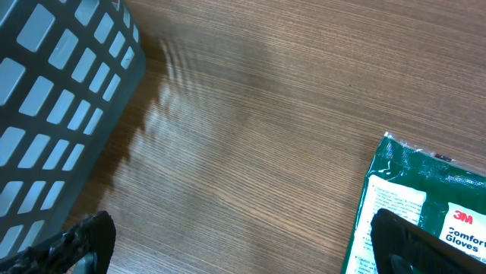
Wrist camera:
Query: Fingertips to the green packet, what's the distance?
a) 22.0 cm
b) 34.6 cm
c) 85.7 cm
d) 54.4 cm
Result: a
